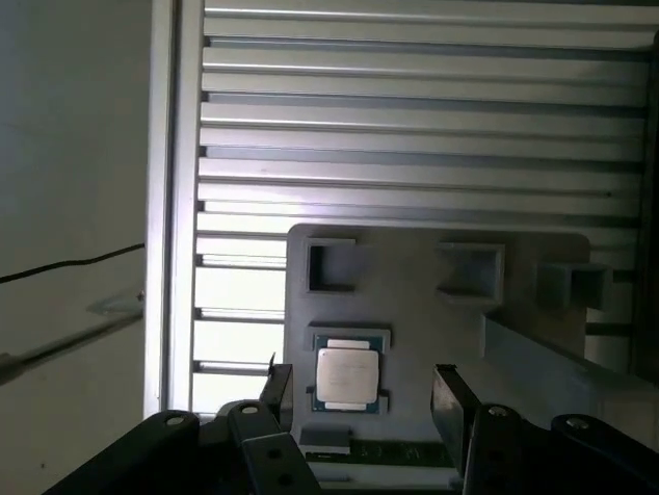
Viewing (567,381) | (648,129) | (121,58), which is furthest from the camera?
(121,58)

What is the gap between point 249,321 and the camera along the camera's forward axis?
0.303 m

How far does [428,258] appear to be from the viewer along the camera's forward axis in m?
0.292

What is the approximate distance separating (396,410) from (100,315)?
3.603 feet

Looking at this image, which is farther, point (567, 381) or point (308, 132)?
point (308, 132)

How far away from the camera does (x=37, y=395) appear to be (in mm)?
1158

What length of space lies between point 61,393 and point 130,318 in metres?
0.687

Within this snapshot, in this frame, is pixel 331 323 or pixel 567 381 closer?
pixel 567 381

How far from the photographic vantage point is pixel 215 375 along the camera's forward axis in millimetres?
305

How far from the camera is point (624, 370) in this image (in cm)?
29.9

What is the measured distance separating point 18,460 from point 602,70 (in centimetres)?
159.1

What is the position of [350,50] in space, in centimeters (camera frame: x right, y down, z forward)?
(1.5, -14.2, 29.7)

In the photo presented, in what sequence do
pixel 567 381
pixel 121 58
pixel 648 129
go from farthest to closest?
pixel 121 58 → pixel 648 129 → pixel 567 381

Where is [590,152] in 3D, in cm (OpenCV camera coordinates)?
(19.0, -6.9, 29.5)

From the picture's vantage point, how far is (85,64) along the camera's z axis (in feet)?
3.710

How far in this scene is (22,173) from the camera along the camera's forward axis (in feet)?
3.744

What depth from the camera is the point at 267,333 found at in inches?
11.94

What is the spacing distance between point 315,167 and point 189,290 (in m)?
0.129

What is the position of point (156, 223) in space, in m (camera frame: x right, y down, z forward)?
(-0.127, -0.018, 0.301)

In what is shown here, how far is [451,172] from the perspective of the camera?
11.73 inches

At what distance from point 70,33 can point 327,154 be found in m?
1.211

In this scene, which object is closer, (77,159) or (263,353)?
(263,353)

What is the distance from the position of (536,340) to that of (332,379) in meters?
0.132
